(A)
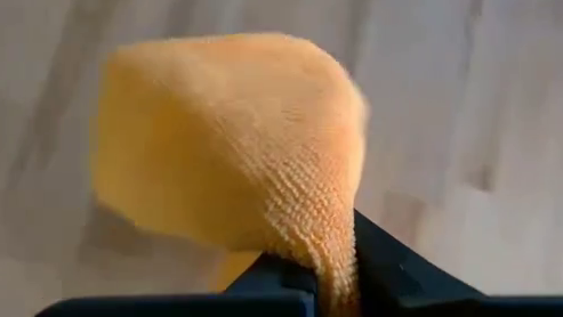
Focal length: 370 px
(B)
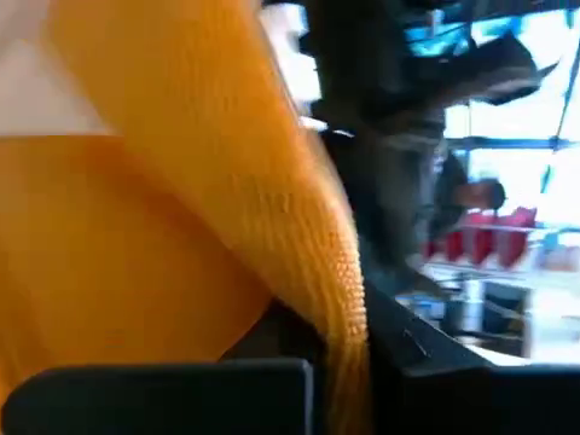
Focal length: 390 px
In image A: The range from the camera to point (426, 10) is 0.271 meters.
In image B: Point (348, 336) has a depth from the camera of 0.072 meters.
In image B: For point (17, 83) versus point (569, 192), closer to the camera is point (17, 83).
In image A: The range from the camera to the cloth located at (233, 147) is 0.089 meters.
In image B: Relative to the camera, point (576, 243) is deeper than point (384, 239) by 2.648 meters.
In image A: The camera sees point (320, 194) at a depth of 0.081 meters.
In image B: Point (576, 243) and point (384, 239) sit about 3.390 meters from each other.
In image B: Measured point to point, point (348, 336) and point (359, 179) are 0.158 meters apart.
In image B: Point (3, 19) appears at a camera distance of 0.308 meters.
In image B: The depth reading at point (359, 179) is 0.221 meters.
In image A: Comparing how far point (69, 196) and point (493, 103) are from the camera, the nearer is point (69, 196).
